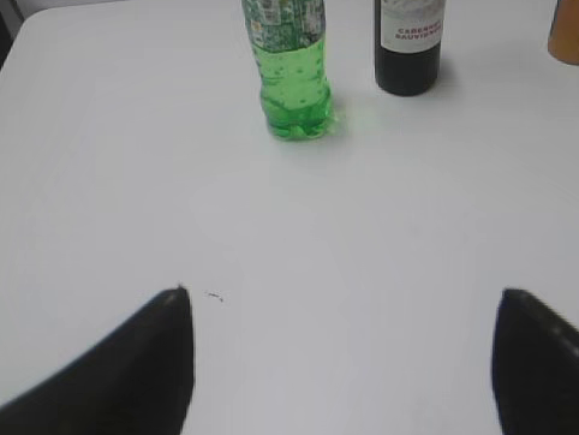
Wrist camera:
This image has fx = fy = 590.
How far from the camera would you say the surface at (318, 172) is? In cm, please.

roughly 48.1 cm

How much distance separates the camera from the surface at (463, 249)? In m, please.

roughly 0.420 m

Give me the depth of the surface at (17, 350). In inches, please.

roughly 15.9 in

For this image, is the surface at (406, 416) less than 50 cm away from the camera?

yes

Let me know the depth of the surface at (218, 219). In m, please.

roughly 0.459 m

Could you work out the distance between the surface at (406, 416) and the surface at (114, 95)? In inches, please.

roughly 15.5 in

